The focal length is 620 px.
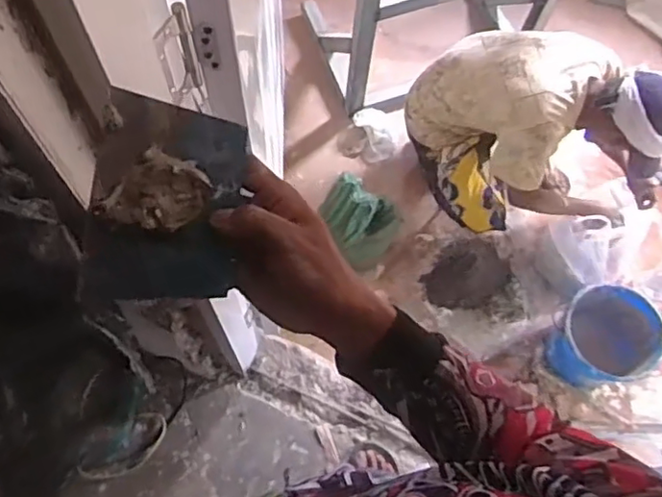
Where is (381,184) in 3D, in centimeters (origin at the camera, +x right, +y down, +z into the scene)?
(17.9, -22.8, 218.9)

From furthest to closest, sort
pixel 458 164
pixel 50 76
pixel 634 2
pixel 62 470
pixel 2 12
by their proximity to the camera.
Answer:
pixel 634 2
pixel 458 164
pixel 62 470
pixel 50 76
pixel 2 12

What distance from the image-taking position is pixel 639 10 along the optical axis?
7.812 ft

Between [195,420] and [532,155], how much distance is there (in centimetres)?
106.0

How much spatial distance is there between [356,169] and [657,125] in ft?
2.886

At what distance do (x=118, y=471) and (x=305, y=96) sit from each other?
1.308m

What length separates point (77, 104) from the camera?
0.497 m

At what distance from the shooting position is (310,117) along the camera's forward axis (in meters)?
2.119

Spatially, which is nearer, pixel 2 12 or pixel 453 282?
pixel 2 12

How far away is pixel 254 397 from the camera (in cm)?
148.3

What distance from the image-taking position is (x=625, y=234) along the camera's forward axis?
2.011 meters

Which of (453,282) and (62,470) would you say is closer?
(62,470)

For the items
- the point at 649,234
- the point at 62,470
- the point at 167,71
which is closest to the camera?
the point at 167,71

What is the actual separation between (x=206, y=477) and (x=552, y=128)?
1.174 metres

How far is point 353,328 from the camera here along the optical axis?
0.444 metres

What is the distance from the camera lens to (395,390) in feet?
1.543

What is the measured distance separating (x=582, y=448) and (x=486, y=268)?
1.508m

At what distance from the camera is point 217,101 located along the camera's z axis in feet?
2.029

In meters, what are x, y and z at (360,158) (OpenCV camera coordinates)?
(0.097, -0.298, 2.044)

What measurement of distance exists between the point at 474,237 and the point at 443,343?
150.4cm

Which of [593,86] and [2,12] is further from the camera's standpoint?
[593,86]

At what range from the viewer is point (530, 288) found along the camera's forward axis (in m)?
1.945

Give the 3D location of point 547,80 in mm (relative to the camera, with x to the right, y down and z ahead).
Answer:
(536, -418, 1540)
